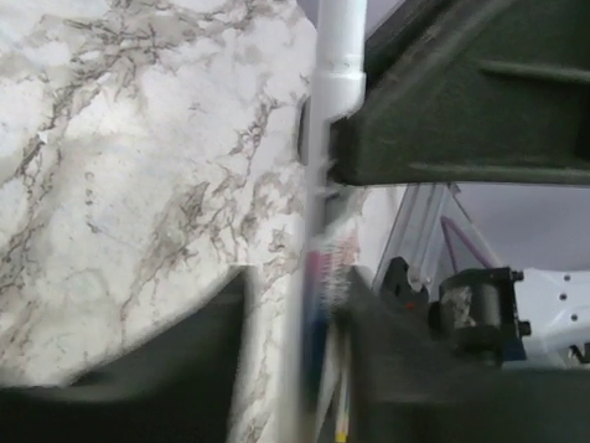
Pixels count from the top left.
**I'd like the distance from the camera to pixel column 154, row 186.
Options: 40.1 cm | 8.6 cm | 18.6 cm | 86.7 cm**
40.1 cm

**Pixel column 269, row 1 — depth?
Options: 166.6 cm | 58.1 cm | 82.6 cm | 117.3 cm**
58.1 cm

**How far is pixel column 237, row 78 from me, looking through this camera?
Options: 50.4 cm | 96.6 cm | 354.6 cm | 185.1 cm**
50.4 cm

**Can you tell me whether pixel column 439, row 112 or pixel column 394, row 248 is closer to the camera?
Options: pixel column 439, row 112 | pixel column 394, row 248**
pixel column 439, row 112

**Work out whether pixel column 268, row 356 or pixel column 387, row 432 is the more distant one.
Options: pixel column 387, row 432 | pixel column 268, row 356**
pixel column 268, row 356

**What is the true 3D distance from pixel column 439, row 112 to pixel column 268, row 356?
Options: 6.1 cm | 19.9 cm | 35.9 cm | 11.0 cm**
35.9 cm

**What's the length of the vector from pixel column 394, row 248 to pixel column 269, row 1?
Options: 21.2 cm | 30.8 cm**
30.8 cm

